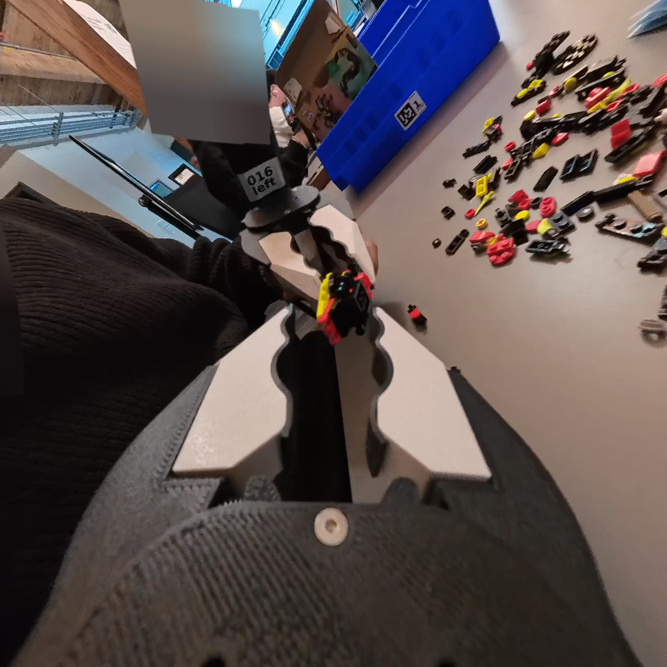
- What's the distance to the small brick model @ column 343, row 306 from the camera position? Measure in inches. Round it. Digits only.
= 6
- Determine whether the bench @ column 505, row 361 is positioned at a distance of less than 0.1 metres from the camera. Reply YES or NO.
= NO.
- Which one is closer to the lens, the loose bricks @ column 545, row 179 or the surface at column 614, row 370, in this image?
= surface at column 614, row 370
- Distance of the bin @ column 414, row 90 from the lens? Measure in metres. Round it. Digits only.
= 0.41
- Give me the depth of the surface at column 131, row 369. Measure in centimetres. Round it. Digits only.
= 21
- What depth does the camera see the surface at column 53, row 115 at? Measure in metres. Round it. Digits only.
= 3.41
